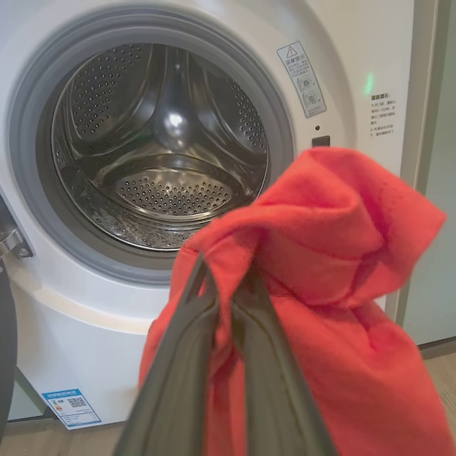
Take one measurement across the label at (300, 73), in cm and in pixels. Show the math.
Physical size: about 7.9 cm
Edge pixels: (288, 45), (318, 113)
Size in the image = sqrt((318 - 288)^2 + (113 - 45)^2) = 74 px
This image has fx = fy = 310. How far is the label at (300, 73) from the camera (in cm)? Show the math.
Distance = focal length * physical size / size in the image = 310 * 7.9 / 74 = 33.1 cm
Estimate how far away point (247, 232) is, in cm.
8.7
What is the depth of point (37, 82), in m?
0.32
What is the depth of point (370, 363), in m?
0.09
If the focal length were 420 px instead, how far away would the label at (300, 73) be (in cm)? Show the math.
Distance = focal length * physical size / size in the image = 420 * 7.9 / 74 = 44.8 cm
